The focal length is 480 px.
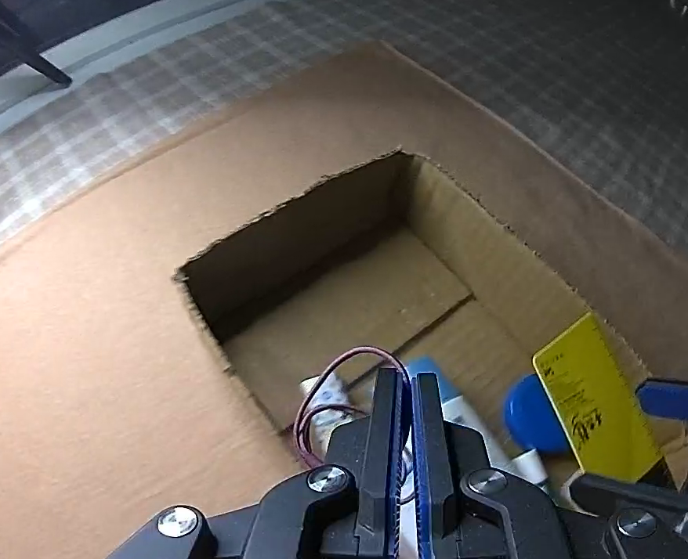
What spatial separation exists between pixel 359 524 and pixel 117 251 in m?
0.296

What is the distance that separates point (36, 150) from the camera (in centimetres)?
36.1

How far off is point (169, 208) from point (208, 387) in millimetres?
139

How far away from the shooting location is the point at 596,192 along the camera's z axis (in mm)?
397

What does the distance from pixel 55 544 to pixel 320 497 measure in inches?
9.67

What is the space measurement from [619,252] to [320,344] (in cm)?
26.4

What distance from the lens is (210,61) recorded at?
440 millimetres

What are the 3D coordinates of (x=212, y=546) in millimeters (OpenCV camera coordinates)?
(-21, 41, 65)

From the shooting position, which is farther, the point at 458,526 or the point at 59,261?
the point at 59,261

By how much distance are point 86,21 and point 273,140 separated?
27.8 centimetres

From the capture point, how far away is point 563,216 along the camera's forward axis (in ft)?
1.231

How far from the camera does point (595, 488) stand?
0.140 metres

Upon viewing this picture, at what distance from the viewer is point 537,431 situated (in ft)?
0.829

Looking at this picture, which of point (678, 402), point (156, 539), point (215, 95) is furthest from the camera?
point (215, 95)

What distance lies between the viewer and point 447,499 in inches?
2.95

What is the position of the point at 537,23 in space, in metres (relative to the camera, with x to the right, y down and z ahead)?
(0.265, -0.364, 0.574)

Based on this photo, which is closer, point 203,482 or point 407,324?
point 203,482

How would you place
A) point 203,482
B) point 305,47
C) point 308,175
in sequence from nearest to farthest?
1. point 203,482
2. point 308,175
3. point 305,47

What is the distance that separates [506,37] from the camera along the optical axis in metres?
0.534

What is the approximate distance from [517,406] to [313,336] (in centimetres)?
12.8

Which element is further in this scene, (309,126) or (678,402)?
(309,126)

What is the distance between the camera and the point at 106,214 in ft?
1.083

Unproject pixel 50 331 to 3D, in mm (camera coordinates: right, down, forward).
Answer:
(-197, 36, 278)
